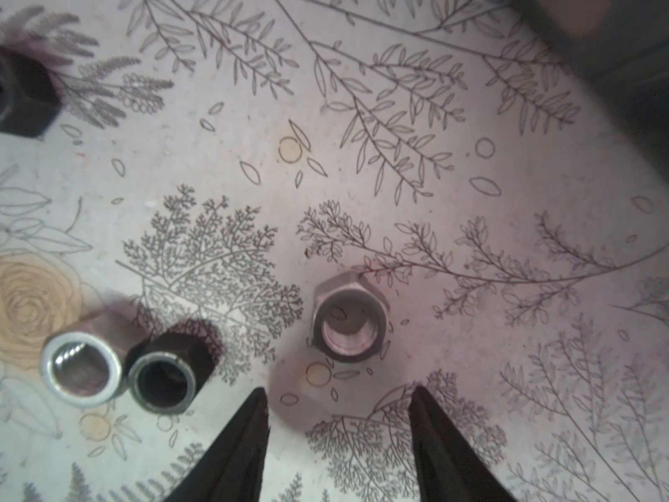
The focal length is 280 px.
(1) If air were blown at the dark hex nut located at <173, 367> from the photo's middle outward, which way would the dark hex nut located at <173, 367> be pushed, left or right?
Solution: left
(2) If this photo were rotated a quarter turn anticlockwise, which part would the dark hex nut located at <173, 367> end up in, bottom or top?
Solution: bottom
